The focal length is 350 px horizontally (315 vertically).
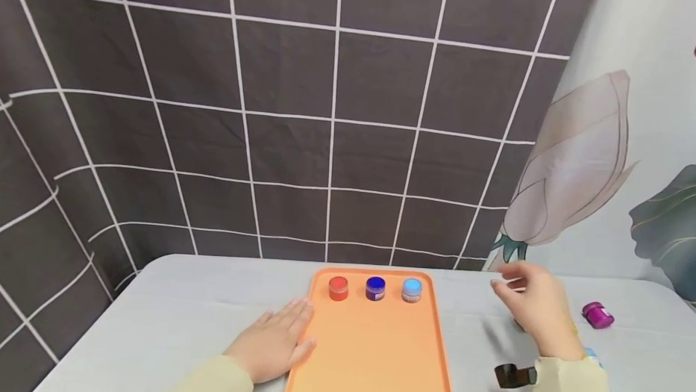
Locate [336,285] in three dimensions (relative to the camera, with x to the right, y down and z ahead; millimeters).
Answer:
(-20, 168, 586)

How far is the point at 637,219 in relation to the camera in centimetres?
56.7

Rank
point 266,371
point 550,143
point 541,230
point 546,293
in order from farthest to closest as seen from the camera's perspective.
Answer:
1. point 541,230
2. point 550,143
3. point 266,371
4. point 546,293

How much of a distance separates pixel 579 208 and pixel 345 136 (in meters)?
0.415

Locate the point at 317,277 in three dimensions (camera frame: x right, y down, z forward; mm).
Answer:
(-55, 162, 623)

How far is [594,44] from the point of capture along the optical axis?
44.3 cm

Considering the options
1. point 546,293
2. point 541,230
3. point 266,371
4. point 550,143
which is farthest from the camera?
point 541,230

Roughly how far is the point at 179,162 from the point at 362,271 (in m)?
0.365

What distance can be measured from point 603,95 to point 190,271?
0.732 m

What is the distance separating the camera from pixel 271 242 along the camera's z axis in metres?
0.659

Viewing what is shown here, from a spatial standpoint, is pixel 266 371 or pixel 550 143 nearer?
pixel 266 371

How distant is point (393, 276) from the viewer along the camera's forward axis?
24.66 inches

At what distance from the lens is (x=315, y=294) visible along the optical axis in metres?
0.584

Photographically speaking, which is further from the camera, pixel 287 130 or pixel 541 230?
pixel 541 230

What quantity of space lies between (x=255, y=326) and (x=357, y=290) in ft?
0.614

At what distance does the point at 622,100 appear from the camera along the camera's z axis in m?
0.483

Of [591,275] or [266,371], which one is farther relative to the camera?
[591,275]

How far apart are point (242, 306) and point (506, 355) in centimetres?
41.2

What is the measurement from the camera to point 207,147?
0.558 meters

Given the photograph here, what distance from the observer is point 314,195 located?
597mm

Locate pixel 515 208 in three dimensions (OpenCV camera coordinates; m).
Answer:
(0.300, 0.024, 0.605)

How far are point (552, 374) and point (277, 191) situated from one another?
0.471 metres

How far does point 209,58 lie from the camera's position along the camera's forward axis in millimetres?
487
